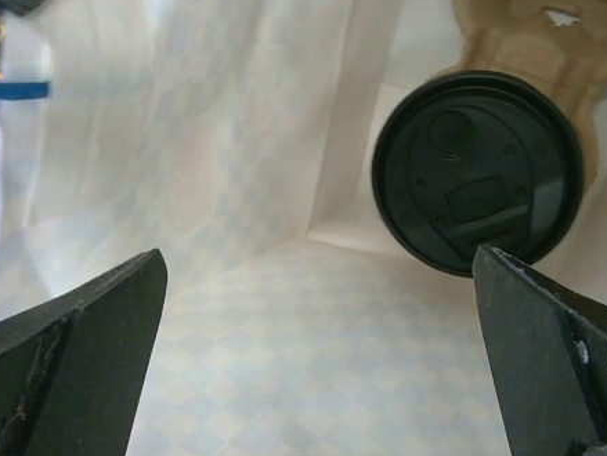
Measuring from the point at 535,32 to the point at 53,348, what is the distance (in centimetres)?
27.2

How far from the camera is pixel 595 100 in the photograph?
0.296 meters

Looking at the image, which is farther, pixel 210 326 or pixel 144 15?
pixel 210 326

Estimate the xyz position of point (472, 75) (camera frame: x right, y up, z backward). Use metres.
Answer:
(0.067, 0.061, -0.210)

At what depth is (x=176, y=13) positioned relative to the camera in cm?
18.0

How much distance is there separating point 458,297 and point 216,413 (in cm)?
13.4

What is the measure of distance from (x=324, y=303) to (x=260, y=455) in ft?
0.293

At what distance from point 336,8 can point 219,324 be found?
0.171 m

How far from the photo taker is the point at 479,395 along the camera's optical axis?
8.22 inches

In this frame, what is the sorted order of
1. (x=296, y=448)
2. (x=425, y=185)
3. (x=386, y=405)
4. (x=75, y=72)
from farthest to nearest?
(x=425, y=185) → (x=386, y=405) → (x=296, y=448) → (x=75, y=72)

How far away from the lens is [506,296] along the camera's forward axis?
123 mm

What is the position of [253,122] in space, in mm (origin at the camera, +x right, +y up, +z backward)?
(-23, 50, -254)

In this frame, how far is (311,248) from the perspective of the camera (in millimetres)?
308

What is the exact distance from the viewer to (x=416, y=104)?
0.723ft

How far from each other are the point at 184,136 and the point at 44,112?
0.069 meters

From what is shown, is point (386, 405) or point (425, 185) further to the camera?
point (425, 185)

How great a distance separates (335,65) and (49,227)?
183 millimetres

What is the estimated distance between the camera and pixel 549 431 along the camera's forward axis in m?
0.101

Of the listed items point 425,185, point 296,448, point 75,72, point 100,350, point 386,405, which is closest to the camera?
point 100,350

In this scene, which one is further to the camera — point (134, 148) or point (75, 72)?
point (134, 148)

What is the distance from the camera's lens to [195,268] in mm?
253

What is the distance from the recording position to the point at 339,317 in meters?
0.246

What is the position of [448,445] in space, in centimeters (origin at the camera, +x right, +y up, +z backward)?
(4.9, -7.4, -18.6)
